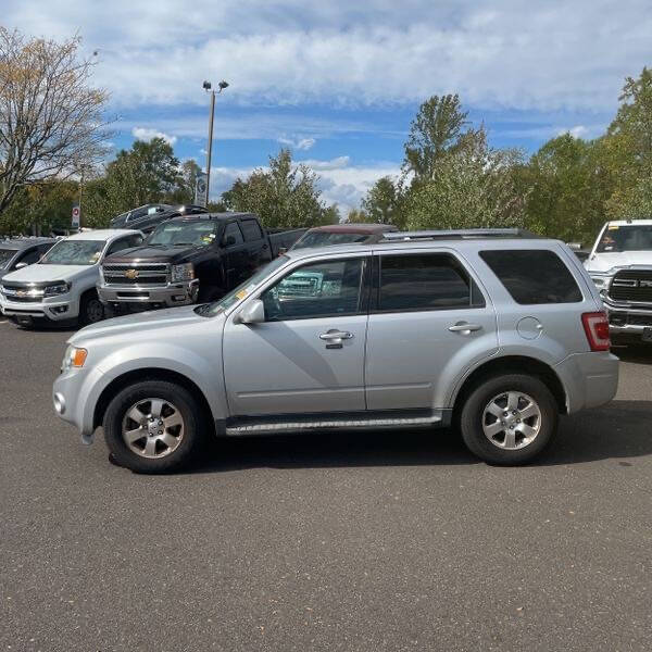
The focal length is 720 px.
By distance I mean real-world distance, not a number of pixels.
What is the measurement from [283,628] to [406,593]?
661 mm

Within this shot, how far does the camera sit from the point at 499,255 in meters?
5.55

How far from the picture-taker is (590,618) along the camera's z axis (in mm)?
3281

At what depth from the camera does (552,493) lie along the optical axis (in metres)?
4.86

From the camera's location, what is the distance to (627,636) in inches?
124

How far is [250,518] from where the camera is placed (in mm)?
4453

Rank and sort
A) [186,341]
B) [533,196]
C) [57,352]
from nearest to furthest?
1. [186,341]
2. [57,352]
3. [533,196]

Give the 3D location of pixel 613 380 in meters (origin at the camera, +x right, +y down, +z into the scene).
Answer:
(2.21, 0.42, 5.51)

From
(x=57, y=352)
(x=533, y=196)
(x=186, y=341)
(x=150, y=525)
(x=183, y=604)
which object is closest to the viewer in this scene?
(x=183, y=604)

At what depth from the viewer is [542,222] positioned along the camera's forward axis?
51.8m

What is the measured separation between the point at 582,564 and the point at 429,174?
45.0m

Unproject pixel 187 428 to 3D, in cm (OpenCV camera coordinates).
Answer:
(-101, 75, 520)

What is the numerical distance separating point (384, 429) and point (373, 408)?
0.18 meters

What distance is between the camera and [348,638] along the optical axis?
10.3ft

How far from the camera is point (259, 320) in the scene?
5.21 metres

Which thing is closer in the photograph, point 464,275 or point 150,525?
point 150,525

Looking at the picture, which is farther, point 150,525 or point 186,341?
point 186,341

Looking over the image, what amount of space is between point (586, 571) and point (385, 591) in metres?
1.09

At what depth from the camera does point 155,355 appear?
5160mm

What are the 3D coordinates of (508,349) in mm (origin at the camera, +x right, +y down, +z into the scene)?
(1347, 173, 5297)

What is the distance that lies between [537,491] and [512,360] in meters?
1.02

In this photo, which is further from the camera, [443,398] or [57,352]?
[57,352]

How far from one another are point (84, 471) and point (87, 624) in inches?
88.6
